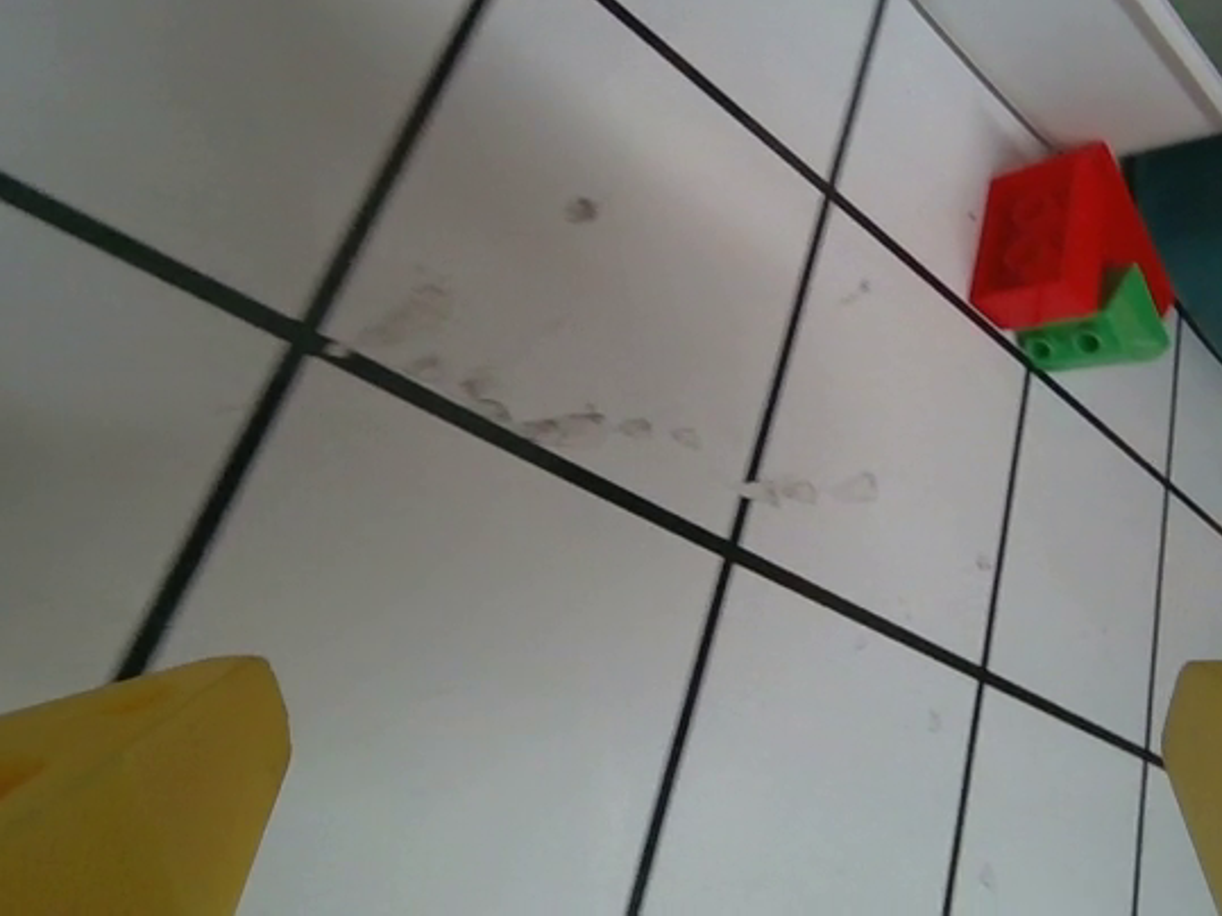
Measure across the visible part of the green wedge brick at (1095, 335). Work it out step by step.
Actual span ≈ 4.1 cm
Edges: (1037, 365), (1155, 306)
Span in pixels = √((1155 - 1037)² + (365 - 306)²) = 132 px
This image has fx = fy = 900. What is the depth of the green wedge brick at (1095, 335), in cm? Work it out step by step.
Depth = focal length × actual span / span in pixels = 900 × 4.1 / 132 = 28.0 cm
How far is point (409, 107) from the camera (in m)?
0.165
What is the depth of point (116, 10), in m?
0.136
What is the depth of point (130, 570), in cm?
12.7
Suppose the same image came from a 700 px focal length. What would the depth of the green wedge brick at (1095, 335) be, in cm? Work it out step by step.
Depth = focal length × actual span / span in pixels = 700 × 4.1 / 132 = 21.7 cm
